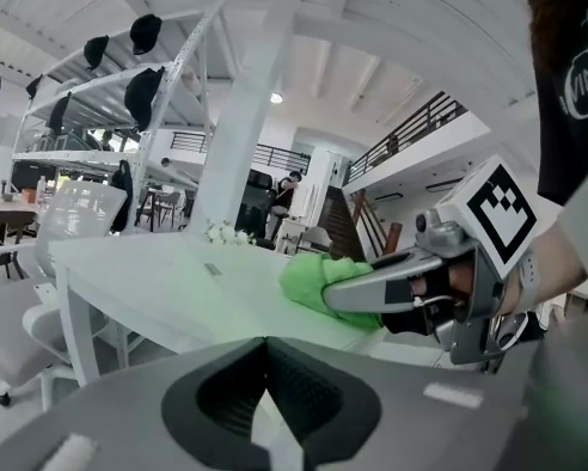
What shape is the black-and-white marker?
Square
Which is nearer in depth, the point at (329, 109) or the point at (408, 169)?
point at (408, 169)
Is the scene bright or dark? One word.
Bright
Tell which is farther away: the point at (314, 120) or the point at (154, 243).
point at (314, 120)
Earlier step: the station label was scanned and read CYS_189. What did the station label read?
CYS_189
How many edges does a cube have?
Twelve edges
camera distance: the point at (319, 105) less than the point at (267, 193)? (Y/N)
N
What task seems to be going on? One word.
Wiping
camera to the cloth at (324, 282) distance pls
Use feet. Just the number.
0.6
